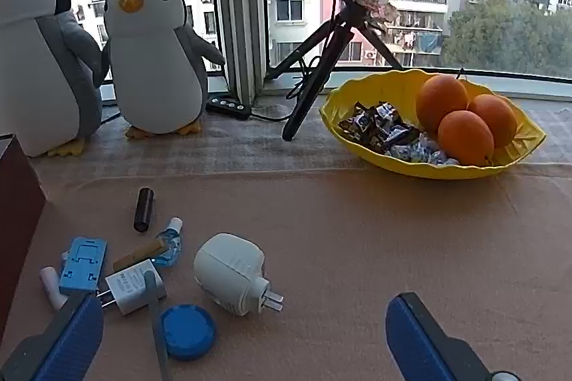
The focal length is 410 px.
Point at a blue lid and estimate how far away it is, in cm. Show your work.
Pixel: (188, 332)
Edge pixels: (163, 337), (216, 326)
Apparent span = sqrt((216 - 163)^2 + (337 - 326)^2) = 54 px
Physical span: about 4.5 cm
Distance = focal length * physical span / apparent span = 410 * 4.5 / 54 = 34.2 cm
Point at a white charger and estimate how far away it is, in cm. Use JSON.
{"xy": [134, 286], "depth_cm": 34.9}
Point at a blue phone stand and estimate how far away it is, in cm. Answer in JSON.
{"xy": [84, 262], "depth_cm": 38.0}
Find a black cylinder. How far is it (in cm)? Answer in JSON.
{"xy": [145, 208], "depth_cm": 43.4}
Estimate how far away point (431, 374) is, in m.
0.080
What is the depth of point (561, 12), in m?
0.518
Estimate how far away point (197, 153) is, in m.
0.523
